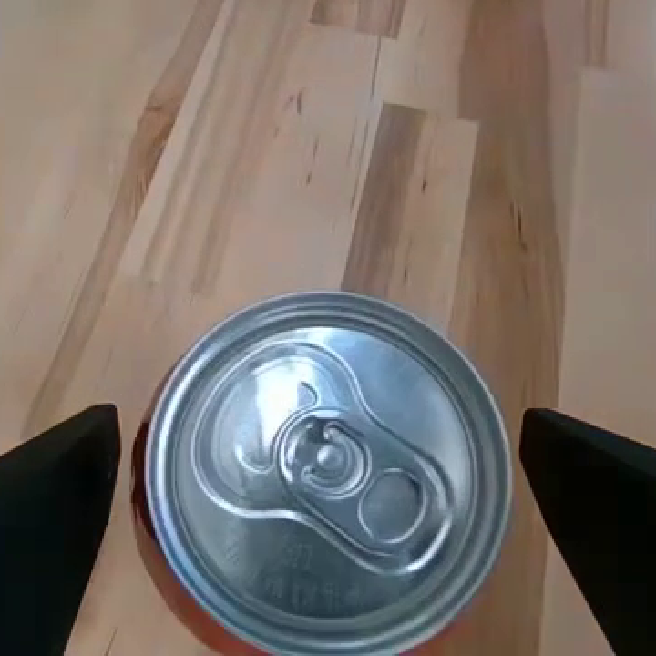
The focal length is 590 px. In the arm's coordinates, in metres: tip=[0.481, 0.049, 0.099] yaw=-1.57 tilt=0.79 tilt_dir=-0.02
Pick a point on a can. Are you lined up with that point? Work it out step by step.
Can: at (323, 489)
Where the gripper would land, going straight down: (334, 428)
Offset right in the image ≈ -0.004 m
Offset up in the image ≈ -0.014 m
Image right, in the arm's axes = (cos(yaw), sin(yaw)) = (cos(-1.57), sin(-1.57)) = (0.001, -1.000)
Image up, in the arm's axes = (-sin(yaw), cos(yaw)) = (1.000, 0.001)
Move = offset right × image right + offset up × image up = -0.004 × (0.001, -1.000) + (-0.014) × (1.000, 0.001) = (-0.014, 0.004) m
New position = tip + move = (0.481, 0.049) + (-0.014, 0.004) = (0.467, 0.053) m
Length of the move = √((-0.014)² + 0.004²) = 0.015 m
Lined up (within 0.02 m)? 0.015 < 0.02, so yes
